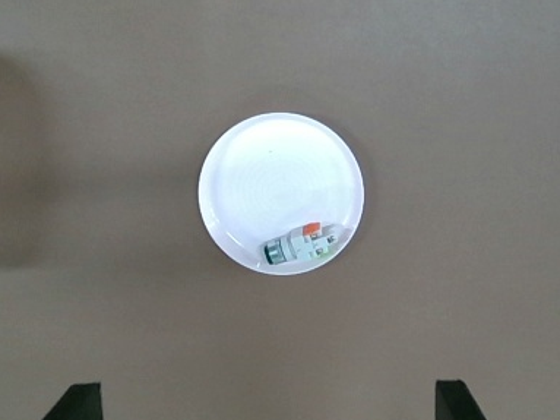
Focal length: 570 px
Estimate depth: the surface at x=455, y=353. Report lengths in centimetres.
67.6cm

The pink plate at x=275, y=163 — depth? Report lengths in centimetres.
63.8cm

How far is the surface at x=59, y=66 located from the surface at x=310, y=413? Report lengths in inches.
20.0in

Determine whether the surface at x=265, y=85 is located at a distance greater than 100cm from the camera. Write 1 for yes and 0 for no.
0

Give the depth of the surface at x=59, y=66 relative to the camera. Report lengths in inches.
25.1in

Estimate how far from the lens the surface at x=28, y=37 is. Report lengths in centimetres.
63.3cm

